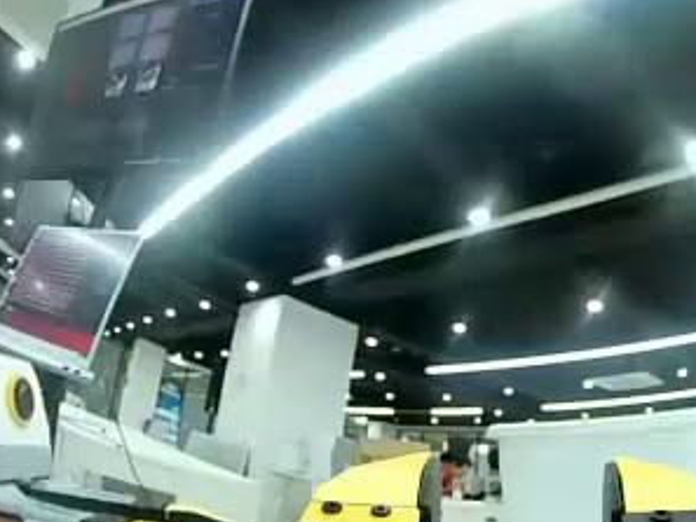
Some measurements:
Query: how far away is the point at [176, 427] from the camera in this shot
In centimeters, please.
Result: 549.4cm, roughly.
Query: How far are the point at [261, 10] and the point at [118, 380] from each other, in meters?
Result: Roughly 4.876m in a straight line.
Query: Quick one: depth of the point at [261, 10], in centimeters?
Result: About 248.2cm from the camera.
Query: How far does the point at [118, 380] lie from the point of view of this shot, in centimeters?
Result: 565.6cm from the camera.
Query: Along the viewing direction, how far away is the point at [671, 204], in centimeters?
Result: Approximately 292.4cm.
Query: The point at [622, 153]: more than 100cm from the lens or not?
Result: yes
